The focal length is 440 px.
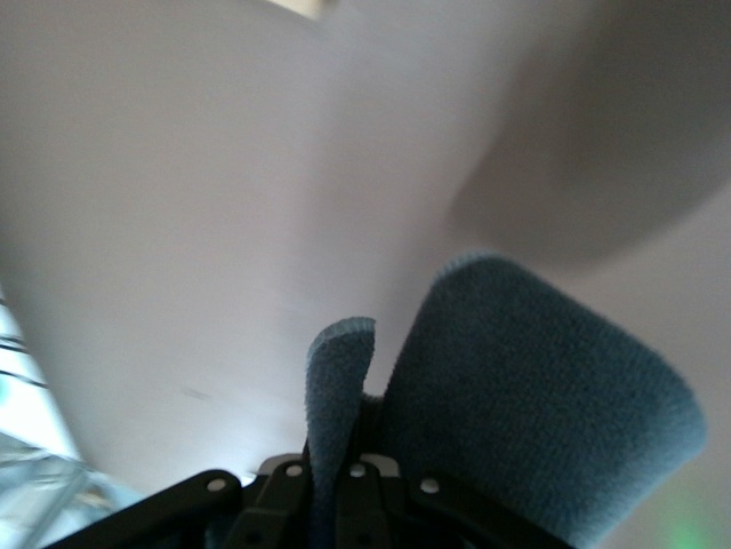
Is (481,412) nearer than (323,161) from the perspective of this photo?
Yes

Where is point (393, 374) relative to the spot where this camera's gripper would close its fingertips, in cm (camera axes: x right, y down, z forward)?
(2.0, -2.3, 0.3)

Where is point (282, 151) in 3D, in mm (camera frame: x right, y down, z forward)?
(-55, -80, 284)

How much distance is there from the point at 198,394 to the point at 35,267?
231mm

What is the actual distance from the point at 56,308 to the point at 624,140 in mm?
583

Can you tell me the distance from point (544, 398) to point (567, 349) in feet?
0.06

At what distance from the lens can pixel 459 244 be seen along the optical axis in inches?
11.67

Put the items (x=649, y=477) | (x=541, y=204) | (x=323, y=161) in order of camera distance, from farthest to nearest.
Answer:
1. (x=323, y=161)
2. (x=541, y=204)
3. (x=649, y=477)

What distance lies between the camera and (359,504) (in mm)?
101

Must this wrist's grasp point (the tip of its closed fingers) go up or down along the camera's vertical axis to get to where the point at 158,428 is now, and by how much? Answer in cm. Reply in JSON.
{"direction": "down", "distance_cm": 17.7}

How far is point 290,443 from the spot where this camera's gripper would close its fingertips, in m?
0.46

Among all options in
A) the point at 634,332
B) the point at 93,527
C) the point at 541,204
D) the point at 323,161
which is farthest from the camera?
the point at 634,332

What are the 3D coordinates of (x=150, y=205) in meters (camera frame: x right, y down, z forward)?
(-0.174, -0.057, 0.351)

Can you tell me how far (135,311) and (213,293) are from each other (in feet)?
0.40

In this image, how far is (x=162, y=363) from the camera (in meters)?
0.53

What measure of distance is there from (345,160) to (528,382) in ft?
0.60

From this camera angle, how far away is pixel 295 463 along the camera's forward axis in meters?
0.12

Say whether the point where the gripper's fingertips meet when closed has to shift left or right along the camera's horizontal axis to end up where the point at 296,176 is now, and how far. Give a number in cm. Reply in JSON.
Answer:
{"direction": "left", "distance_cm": 3.7}

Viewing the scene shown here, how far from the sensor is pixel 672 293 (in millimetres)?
277

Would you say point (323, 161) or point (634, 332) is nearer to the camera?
point (323, 161)

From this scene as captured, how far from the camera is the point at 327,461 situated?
125 millimetres

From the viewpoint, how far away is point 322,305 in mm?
378

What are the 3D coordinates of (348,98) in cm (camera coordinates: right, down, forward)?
(-1.1, -10.0, 25.0)

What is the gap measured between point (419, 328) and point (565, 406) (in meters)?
0.06

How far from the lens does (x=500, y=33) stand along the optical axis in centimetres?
20.8

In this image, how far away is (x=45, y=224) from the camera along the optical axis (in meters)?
0.41

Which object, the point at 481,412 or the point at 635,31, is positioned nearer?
the point at 481,412
